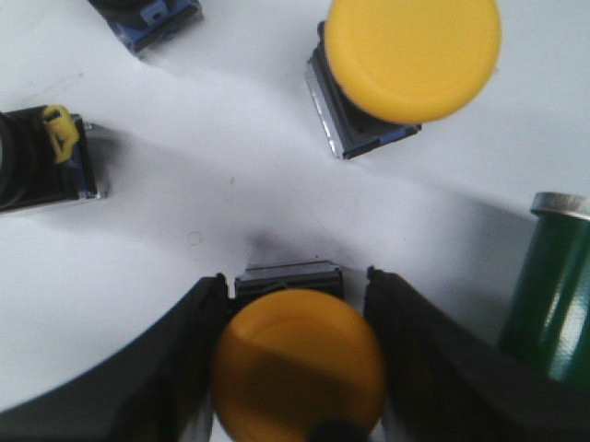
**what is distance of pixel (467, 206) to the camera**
17.5 centimeters

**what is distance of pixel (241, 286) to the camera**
14.2 centimeters

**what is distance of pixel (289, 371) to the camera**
9.5 centimeters

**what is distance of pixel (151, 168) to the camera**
17.0 centimeters

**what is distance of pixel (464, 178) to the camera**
17.5 centimeters

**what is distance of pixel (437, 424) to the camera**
8.0 centimeters

